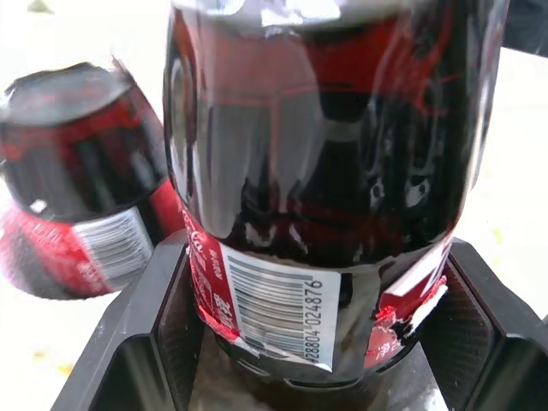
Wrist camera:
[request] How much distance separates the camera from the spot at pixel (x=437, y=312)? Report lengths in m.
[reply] Estimated at 0.072 meters.
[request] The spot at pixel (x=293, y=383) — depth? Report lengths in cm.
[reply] About 6.9 centimeters.
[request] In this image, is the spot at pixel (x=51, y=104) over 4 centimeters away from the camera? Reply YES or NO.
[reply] YES.
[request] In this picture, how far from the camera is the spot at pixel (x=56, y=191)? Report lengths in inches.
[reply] The camera is 3.0 inches from the spot at pixel (x=56, y=191).
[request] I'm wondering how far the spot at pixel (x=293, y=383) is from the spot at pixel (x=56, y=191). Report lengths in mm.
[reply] I'd say 67 millimeters.
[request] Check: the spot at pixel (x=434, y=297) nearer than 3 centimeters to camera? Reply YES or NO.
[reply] NO.
